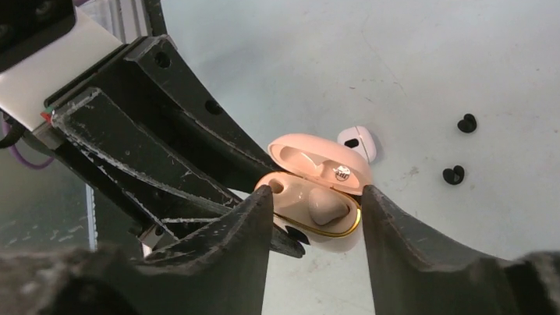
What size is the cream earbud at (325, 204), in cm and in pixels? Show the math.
True size ≈ 1.5 cm
Edges: (318, 188), (332, 219)
Apparent size = √((332 - 318)² + (219 - 188)²) = 34 px
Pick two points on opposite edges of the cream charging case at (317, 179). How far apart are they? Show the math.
True size ≈ 4.2 cm
Edges: (301, 232), (330, 141)
Apparent size = √((330 - 301)² + (232 - 141)²) = 96 px
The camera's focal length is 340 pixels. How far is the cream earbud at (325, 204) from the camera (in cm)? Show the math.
Depth = focal length × true size / apparent size = 340 × 1.5 / 34 = 15.0 cm
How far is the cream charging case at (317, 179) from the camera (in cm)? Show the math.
Depth = focal length × true size / apparent size = 340 × 4.2 / 96 = 14.9 cm
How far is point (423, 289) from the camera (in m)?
0.062
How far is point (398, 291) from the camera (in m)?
0.080
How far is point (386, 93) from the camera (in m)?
0.481
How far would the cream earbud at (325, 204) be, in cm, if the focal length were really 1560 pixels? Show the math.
Depth = focal length × true size / apparent size = 1560 × 1.5 / 34 = 68.8 cm
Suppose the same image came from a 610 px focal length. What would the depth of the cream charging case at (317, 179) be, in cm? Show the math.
Depth = focal length × true size / apparent size = 610 × 4.2 / 96 = 26.7 cm
